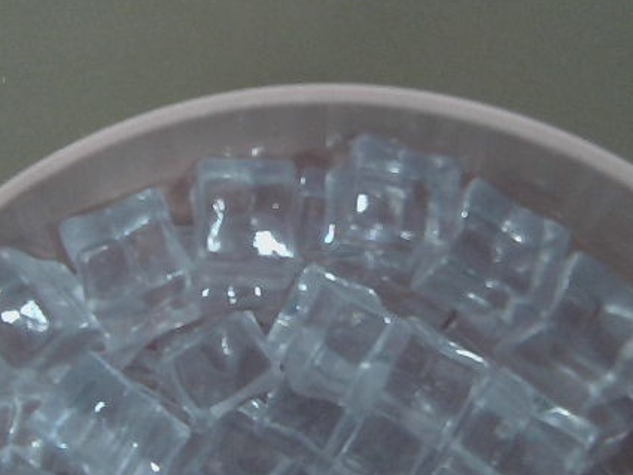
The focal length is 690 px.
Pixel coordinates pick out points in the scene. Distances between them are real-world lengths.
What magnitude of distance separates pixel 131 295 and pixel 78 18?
0.120m

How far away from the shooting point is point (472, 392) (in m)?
0.156

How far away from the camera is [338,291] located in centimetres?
15.4

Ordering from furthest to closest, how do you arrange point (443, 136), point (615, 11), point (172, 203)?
point (615, 11) → point (172, 203) → point (443, 136)

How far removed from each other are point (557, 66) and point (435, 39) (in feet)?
0.122

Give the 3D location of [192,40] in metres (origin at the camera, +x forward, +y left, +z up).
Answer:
(0.219, 0.040, 0.063)

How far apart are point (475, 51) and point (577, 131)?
0.127 feet

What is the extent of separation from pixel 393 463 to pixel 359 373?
23 millimetres

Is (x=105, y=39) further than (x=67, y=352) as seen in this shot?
Yes

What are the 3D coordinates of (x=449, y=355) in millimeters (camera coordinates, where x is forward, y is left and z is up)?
(155, -29, -26)

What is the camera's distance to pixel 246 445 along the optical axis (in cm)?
16.6

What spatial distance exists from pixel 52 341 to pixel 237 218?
1.82 inches

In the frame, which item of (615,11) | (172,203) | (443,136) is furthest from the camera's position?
(615,11)

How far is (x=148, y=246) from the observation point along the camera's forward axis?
5.72 inches

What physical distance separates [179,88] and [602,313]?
14.1 cm

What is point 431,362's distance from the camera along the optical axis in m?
0.156

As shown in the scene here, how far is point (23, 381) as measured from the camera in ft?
0.470

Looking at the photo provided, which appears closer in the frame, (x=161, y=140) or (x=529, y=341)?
(x=161, y=140)

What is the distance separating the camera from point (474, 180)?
5.46 inches

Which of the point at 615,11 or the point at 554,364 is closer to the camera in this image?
the point at 554,364

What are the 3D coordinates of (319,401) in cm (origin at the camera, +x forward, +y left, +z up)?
(16.3, -0.1, -3.8)

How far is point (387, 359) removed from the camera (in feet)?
0.515

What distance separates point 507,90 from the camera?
211 millimetres
